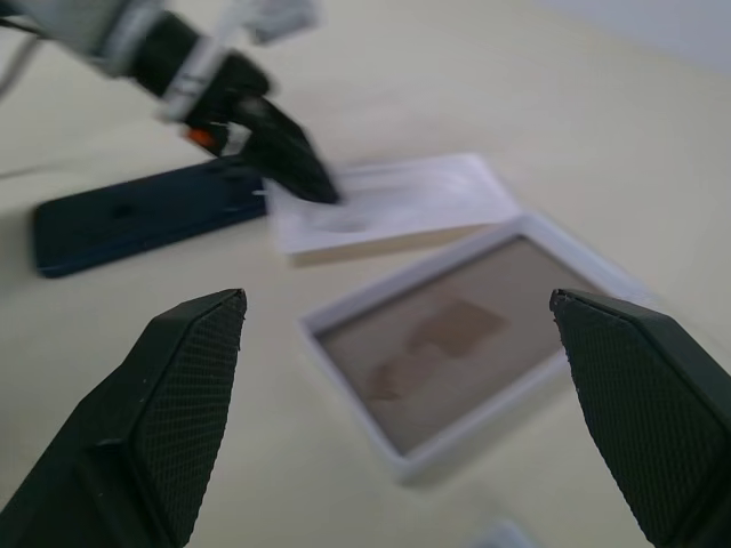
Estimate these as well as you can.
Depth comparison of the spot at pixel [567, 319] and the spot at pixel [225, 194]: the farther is the spot at pixel [225, 194].
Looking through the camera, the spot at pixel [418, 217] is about 11.9 in away.
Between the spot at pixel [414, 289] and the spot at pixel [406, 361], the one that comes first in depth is the spot at pixel [406, 361].
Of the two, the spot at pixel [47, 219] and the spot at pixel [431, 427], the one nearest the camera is the spot at pixel [431, 427].
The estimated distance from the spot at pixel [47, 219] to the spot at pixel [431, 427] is 11.1 in.
